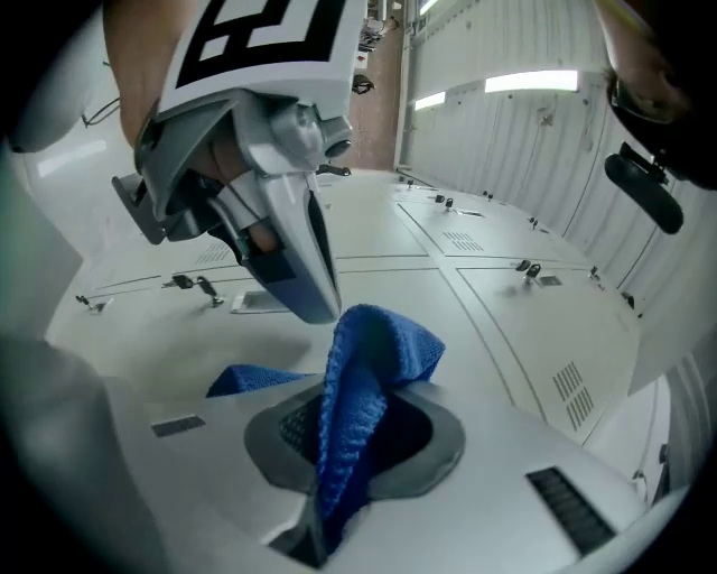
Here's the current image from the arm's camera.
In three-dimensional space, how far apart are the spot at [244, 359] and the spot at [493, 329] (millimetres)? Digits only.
243

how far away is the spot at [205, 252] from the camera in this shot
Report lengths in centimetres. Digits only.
23.9

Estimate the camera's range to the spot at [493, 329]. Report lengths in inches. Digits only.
6.0

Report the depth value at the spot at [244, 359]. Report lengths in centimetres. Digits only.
12.0

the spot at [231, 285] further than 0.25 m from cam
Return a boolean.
False

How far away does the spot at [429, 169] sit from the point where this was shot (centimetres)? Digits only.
338.3

